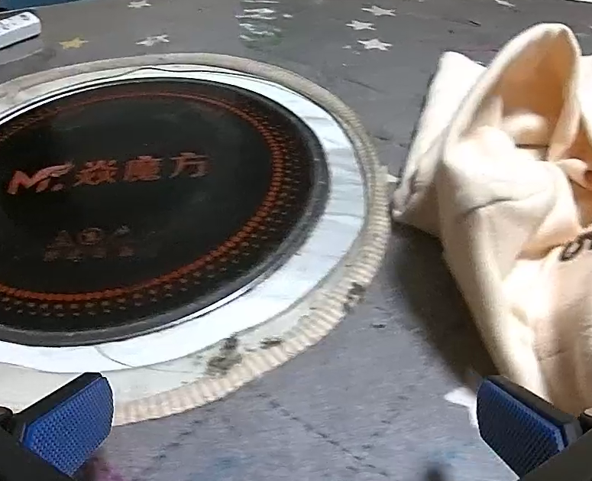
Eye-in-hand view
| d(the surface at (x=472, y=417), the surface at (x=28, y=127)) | 311 millimeters |
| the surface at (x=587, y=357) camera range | 161 millimeters |
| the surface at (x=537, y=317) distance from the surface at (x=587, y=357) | 32 millimeters |
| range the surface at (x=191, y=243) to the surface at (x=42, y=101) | 198 millimeters |
